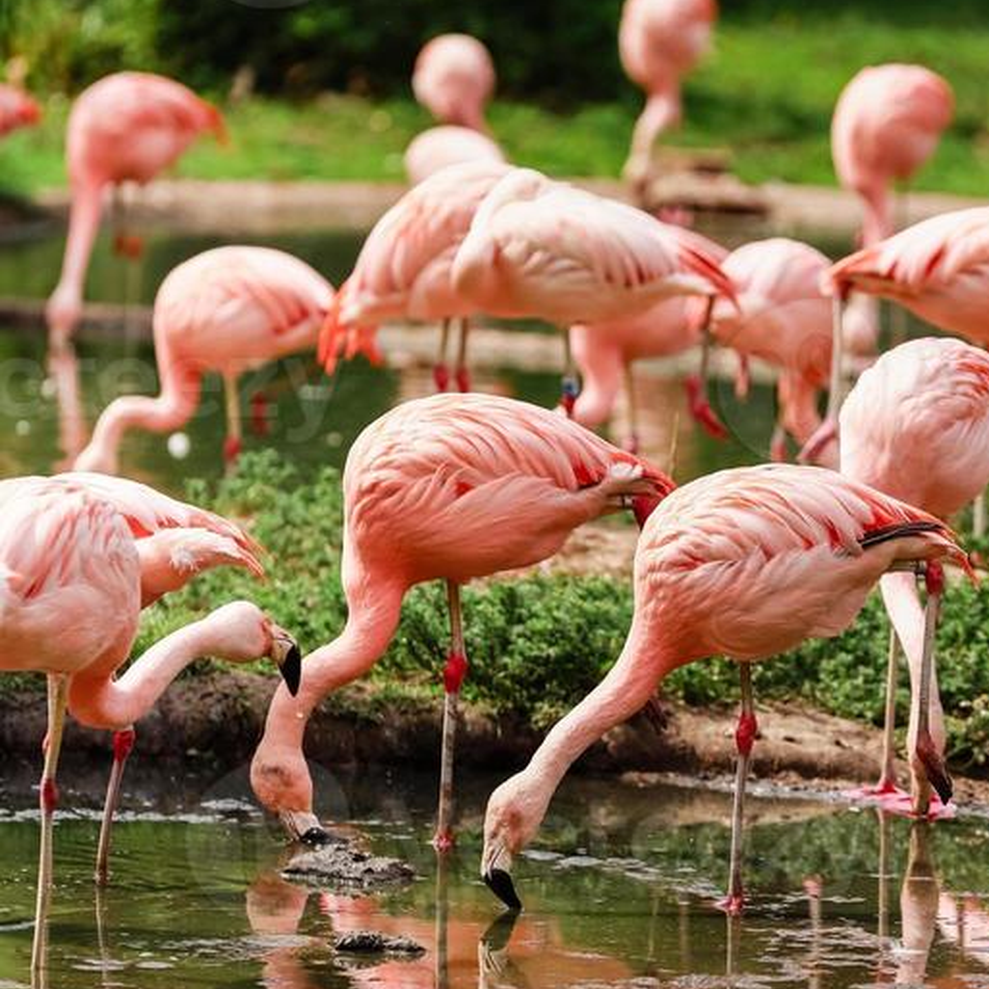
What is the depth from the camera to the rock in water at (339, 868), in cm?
1161.7
